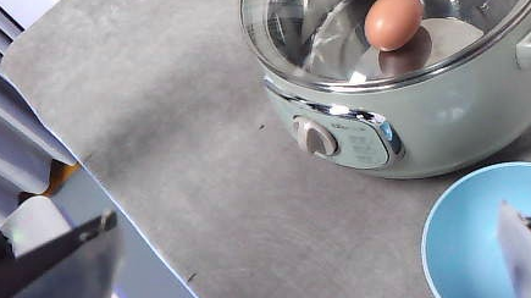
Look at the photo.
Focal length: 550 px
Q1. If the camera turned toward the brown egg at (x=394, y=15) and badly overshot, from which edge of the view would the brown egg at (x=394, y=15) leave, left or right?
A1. Left

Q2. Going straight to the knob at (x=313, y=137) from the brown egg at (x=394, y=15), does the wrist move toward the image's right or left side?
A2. Left

